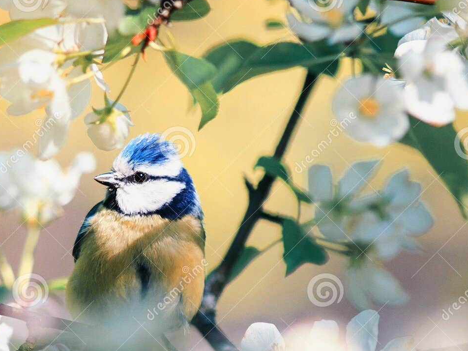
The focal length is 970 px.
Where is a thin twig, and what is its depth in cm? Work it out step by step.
Position in the image: (244, 236)
Endpoints: (208, 340), (307, 71)
Size in the image = sqrt((307 - 208)^2 + (340 - 71)^2) = 287 px
Actual size: about 12.4 cm
Distance from the camera = focal length * actual size / size in the image = 970 * 12.4 / 287 = 41.9 cm
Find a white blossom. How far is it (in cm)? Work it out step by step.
Position in the image: (368, 225)
Endpoints: (353, 165), (392, 304)
Size in the image = sqrt((392 - 353)^2 + (304 - 165)^2) = 144 px
Actual size: about 5.5 cm
Distance from the camera = focal length * actual size / size in the image = 970 * 5.5 / 144 = 37.0 cm
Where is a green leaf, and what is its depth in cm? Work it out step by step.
Position in the image: (257, 60)
Endpoints: (206, 60), (337, 54)
Size in the image = sqrt((337 - 206)^2 + (60 - 54)^2) = 131 px
Actual size: about 4.9 cm
Distance from the camera = focal length * actual size / size in the image = 970 * 4.9 / 131 = 36.3 cm
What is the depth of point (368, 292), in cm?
37.8
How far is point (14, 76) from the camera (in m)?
0.325
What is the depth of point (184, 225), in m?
0.527
